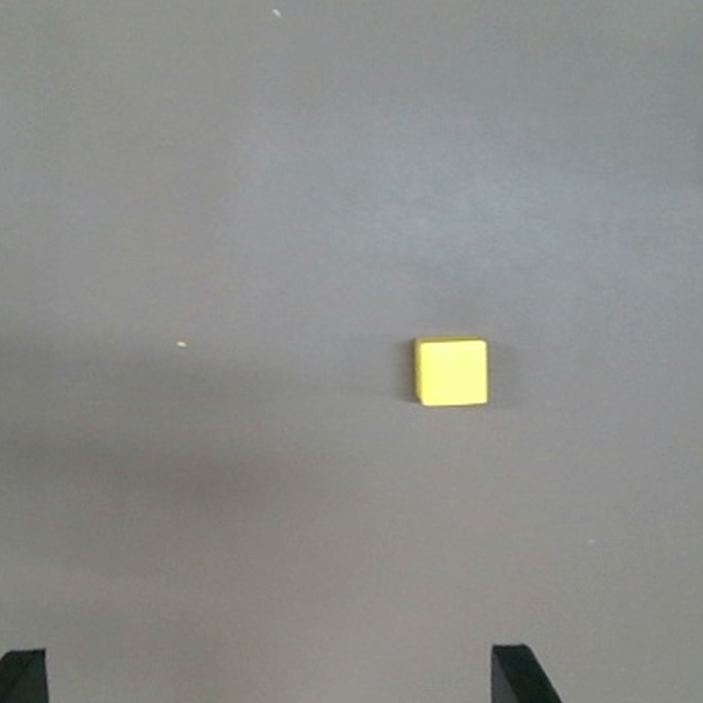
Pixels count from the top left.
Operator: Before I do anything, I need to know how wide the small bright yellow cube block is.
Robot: 5.4 cm
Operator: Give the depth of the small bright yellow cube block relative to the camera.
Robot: 57.9 cm
